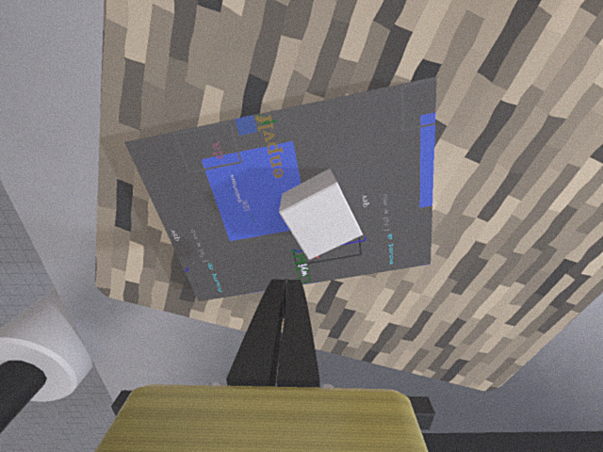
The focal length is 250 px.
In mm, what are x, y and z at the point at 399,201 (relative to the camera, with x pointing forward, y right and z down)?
(173, 66, -16)

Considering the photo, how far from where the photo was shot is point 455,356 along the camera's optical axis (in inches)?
10.46

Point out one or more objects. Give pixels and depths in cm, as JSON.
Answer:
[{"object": "book", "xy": [275, 154], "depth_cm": 15.8}, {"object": "cube", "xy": [318, 215], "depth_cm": 13.8}]

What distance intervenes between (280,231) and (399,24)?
0.473 feet

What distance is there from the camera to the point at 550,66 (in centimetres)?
15.6

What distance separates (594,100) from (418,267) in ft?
0.51

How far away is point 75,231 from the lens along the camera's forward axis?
0.654 feet

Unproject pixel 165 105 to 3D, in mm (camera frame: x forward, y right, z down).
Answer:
(162, -87, -77)

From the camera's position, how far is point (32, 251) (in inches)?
36.72

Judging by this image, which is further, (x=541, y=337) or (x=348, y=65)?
(x=541, y=337)

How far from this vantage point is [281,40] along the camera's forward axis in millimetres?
148

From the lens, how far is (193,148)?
0.512 feet

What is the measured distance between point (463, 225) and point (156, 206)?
229mm

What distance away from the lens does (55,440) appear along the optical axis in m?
1.46

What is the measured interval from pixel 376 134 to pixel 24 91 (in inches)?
8.70

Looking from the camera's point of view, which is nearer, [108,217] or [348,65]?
[348,65]

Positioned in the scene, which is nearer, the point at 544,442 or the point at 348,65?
the point at 348,65

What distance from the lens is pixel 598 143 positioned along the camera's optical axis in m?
0.18
